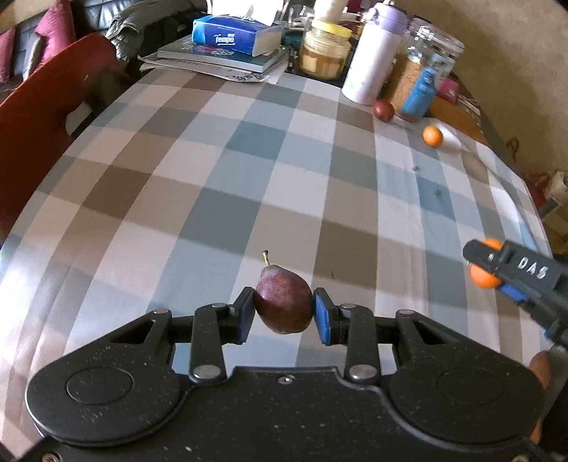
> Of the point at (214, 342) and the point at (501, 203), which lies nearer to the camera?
Closer: the point at (214, 342)
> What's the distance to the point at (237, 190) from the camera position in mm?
The depth is 267 millimetres.
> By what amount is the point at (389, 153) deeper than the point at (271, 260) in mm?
By about 120 millimetres.
